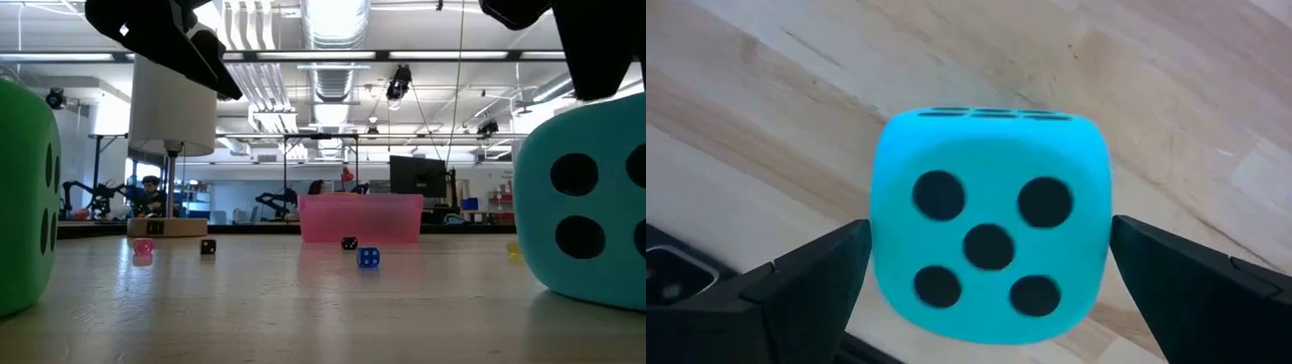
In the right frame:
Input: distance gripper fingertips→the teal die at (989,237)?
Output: Approx. 0.4 centimetres
